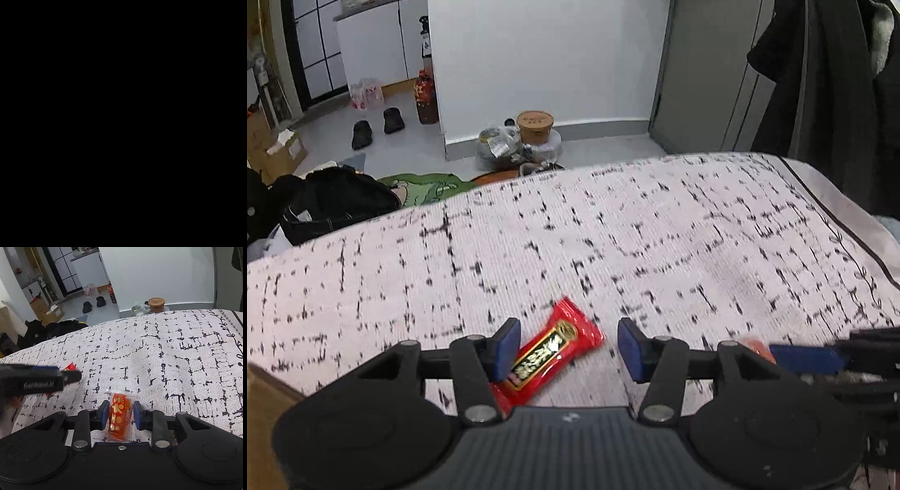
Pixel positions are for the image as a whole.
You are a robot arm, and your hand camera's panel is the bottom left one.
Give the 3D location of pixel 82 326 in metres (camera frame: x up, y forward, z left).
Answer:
(0.348, 1.092, 0.321)

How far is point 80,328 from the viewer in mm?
1077

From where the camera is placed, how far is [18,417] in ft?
0.720

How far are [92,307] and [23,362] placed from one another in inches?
61.93

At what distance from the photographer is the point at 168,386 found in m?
0.148

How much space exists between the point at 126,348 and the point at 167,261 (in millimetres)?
1081

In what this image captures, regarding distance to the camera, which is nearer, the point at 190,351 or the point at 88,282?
the point at 190,351

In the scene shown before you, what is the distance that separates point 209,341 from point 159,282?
1.078m

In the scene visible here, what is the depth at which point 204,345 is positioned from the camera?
185 millimetres

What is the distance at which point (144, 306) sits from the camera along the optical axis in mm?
1070

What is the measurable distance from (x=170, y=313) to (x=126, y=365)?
6.19 inches

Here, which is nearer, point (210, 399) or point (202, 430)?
point (202, 430)

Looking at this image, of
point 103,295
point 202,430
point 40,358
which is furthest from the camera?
point 103,295

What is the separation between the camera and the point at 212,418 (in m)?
0.124

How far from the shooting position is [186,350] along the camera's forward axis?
0.194 meters

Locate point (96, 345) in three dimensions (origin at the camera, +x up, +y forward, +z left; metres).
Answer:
(0.048, 0.280, 0.051)

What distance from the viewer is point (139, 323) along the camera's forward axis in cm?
25.5
